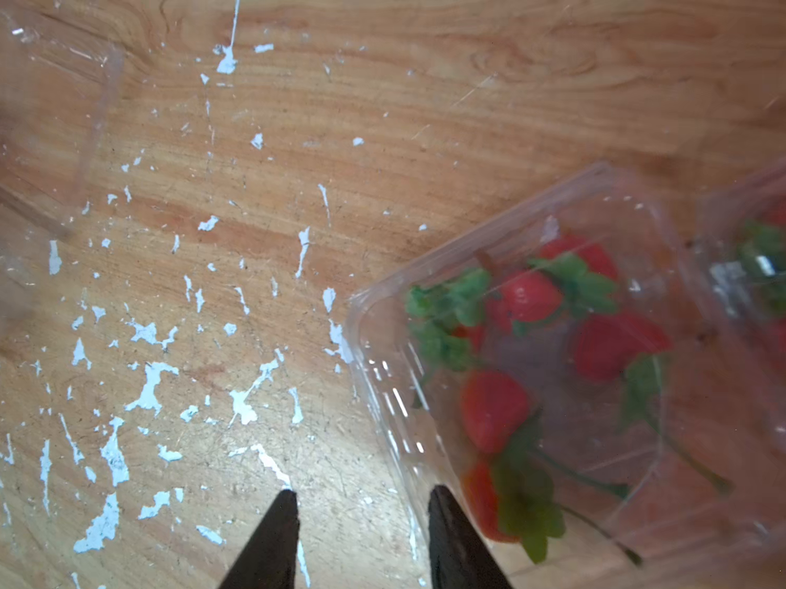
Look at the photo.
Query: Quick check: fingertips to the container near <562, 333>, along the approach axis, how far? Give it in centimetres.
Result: Roughly 5.1 cm.
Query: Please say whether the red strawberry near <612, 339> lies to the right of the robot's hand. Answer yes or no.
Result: yes
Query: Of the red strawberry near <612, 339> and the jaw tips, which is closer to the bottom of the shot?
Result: The jaw tips are closer to the bottom edge than the red strawberry near <612, 339>.
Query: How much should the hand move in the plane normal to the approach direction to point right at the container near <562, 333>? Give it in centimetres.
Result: It's 7.2 cm right and 2.2 cm up.
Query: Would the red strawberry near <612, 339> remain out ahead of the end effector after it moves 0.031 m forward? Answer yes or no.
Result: yes
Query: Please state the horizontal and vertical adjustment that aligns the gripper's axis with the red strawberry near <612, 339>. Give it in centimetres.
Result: Shift 8.8 cm right and 2.2 cm up.
